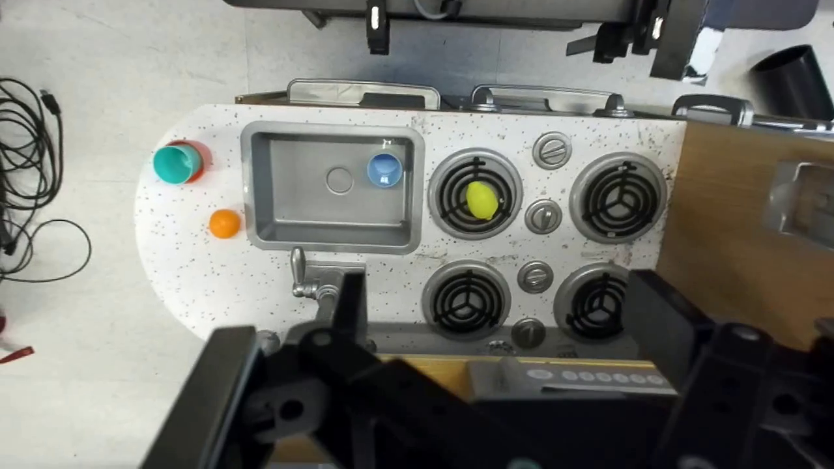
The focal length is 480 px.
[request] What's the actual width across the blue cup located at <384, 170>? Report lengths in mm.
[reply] 49 mm
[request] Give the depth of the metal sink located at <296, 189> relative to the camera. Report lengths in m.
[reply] 0.726 m
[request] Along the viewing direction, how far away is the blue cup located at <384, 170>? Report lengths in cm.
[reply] 65.3 cm
